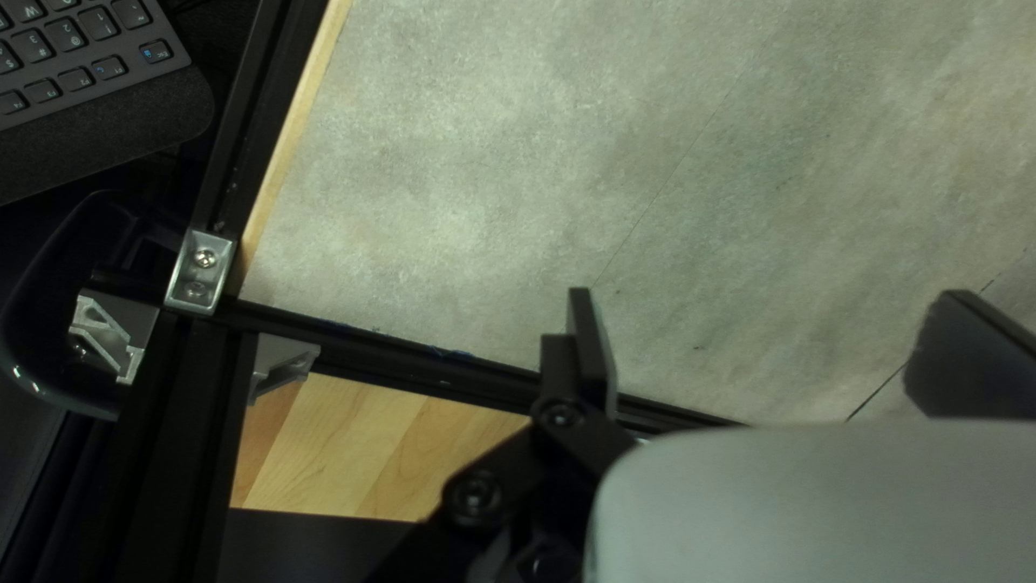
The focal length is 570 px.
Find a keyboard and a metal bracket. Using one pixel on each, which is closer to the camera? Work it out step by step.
Keyboard: at (84, 47), depth ≈ 33.1 cm
Metal bracket: at (206, 250), depth ≈ 24.9 cm
Depths: 24.9 < 33.1
Answer: metal bracket
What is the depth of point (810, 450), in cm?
7.7
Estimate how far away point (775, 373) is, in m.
0.423
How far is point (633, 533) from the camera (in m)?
0.069
